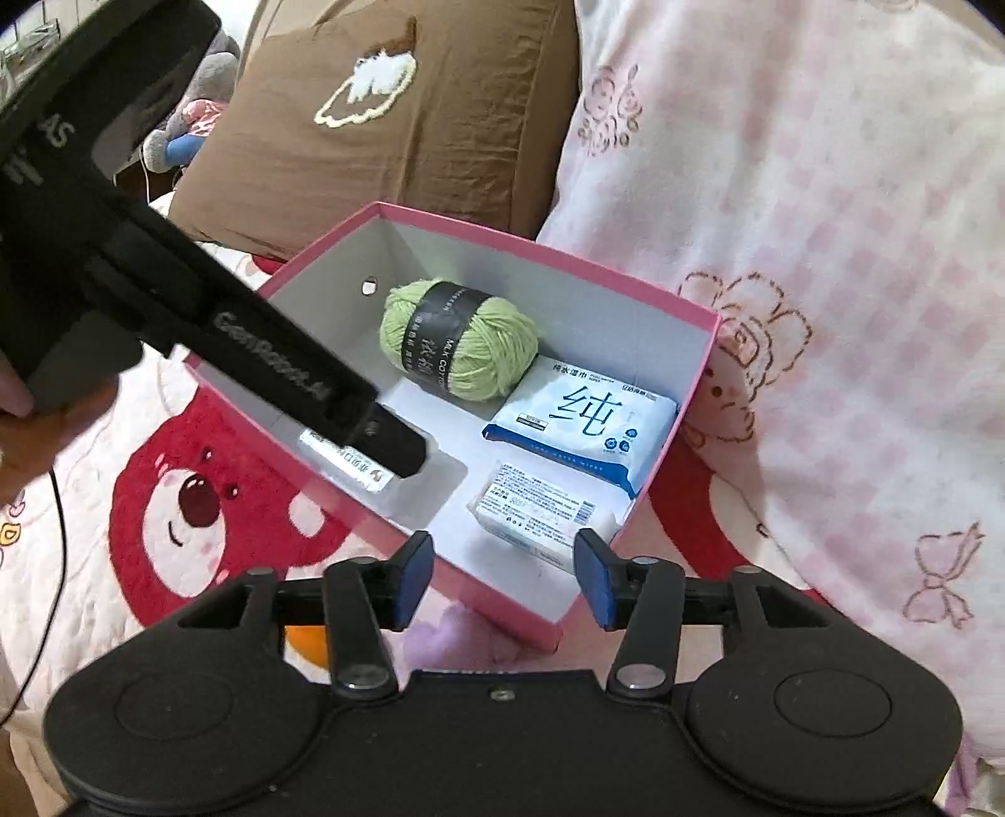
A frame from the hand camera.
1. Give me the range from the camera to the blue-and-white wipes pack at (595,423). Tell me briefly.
308 mm or so.
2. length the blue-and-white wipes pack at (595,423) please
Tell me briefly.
109 mm, roughly.
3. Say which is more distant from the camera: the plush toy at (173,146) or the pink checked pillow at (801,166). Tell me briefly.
Farther: the plush toy
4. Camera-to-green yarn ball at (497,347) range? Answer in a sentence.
That's 309 mm.
